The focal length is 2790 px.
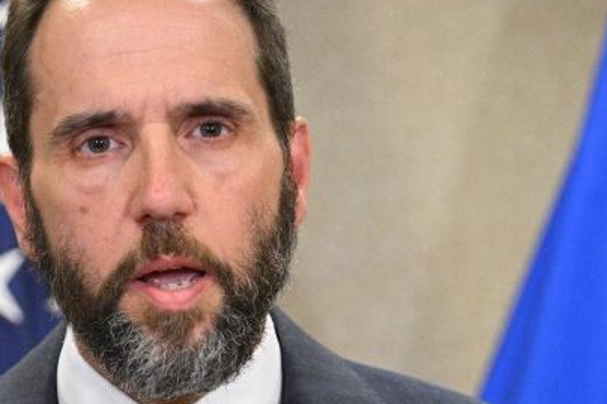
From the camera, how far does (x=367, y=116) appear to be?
19.8 feet

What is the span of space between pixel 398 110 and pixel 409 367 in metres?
0.55

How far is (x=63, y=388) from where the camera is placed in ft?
11.9

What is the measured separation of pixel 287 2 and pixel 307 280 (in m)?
0.60

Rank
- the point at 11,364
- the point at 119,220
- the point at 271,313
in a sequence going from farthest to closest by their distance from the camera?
the point at 11,364
the point at 271,313
the point at 119,220

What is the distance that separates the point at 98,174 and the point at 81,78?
0.15 metres

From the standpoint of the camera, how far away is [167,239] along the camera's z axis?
3203 millimetres

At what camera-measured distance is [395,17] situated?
6.04 meters

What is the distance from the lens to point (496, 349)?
5313mm

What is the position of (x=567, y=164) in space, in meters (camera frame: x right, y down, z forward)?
(0.55, -0.08, 5.85)

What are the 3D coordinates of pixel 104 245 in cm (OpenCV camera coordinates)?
(-23, 5, 328)

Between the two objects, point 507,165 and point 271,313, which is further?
point 507,165

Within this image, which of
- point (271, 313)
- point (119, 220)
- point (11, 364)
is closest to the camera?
point (119, 220)

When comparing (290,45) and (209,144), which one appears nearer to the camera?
(209,144)

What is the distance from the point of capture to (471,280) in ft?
19.8

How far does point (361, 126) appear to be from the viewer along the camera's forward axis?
6022mm

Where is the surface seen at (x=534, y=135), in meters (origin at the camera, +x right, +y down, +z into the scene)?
(0.50, -0.14, 6.02)

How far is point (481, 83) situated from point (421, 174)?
0.77 feet

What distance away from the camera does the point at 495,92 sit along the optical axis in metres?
6.02

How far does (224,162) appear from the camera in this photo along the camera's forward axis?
339 centimetres

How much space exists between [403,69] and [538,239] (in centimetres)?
56

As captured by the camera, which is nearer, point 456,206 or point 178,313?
point 178,313

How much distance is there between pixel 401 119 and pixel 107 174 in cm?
273
